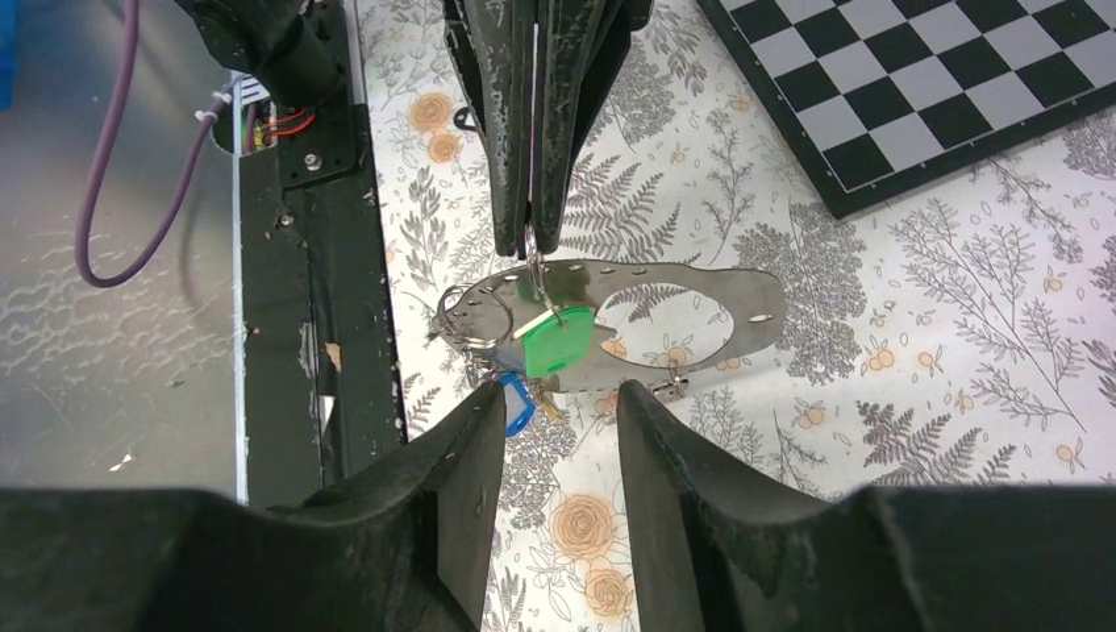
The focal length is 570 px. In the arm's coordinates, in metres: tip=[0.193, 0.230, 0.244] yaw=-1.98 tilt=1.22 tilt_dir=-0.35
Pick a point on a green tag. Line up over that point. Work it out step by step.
Green tag: pixel (556, 342)
Where the gripper would land: (624, 471)
Error right in the picture ≈ -0.003 m
Error up in the picture ≈ 0.017 m
Picture right, in the arm's axes = (cos(yaw), sin(yaw)) = (cos(-1.98), sin(-1.98)) = (-0.398, -0.917)
Picture up, in the arm's axes = (-sin(yaw), cos(yaw)) = (0.917, -0.398)
Move = error right × picture right + error up × picture up = -0.003 × (-0.398, -0.917) + 0.017 × (0.917, -0.398) = (0.017, -0.004) m
New position = tip + move = (0.193, 0.230) + (0.017, -0.004) = (0.210, 0.226) m
Distance to move = √(0.017² + (-0.004)²) = 0.017 m
Already lined up (within 0.02 m)? 0.017 < 0.02, so yes
